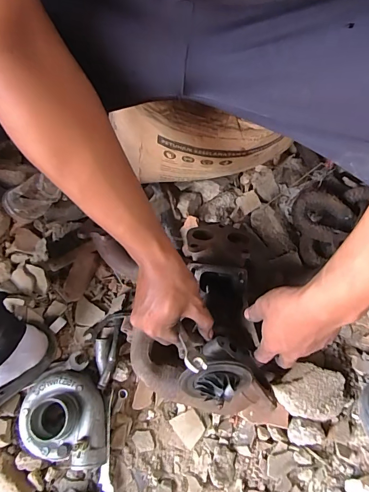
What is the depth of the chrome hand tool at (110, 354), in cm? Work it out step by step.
Edge pixels: (119, 319), (101, 390)
True size across the view ≈ 12.0 cm
Size in the image = √((119 − 101)² + (390 − 319)²) = 73 px
Focal length ≈ 360 px
Depth = focal length × true size / size in the image = 360 × 12.0 / 73 = 59.2 cm
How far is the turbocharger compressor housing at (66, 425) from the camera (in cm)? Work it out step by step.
Edge pixels: (72, 370), (72, 470)
True size across the view ≈ 15.3 cm
Size in the image = 470 − 370 = 100 px
Depth = focal length × true size / size in the image = 360 × 15.3 / 100 = 55.1 cm
